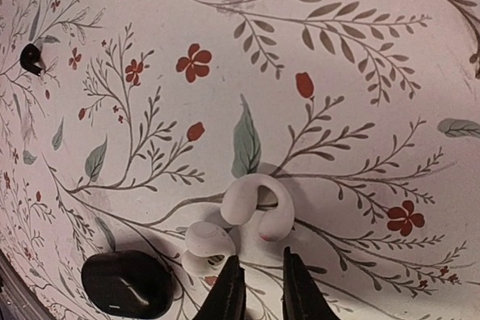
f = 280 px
### If we cropped this photo down to only its right half, would the black stemmed plastic earbud @ 31,55 still be in it?
a. yes
b. no
b

### Would the right arm have the shorter reach to the glossy black oval case @ 126,284, if arms stood at the photo's left and right edges?
a. yes
b. no
b

### Turned upside down by a half turn, would the image show the glossy black oval case @ 126,284 in its left half?
a. yes
b. no
b

